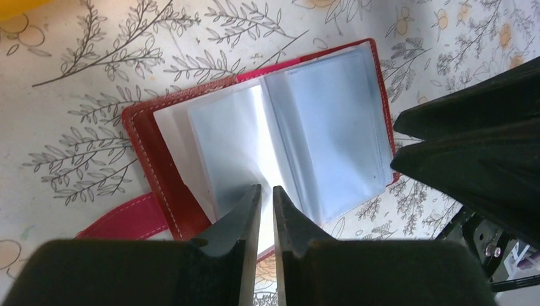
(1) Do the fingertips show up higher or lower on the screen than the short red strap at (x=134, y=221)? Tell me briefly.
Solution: In the camera image, the fingertips appear higher than the short red strap at (x=134, y=221).
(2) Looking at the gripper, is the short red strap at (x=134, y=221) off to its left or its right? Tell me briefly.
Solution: Left, as far as I can tell.
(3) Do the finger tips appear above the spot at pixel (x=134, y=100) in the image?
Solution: No.
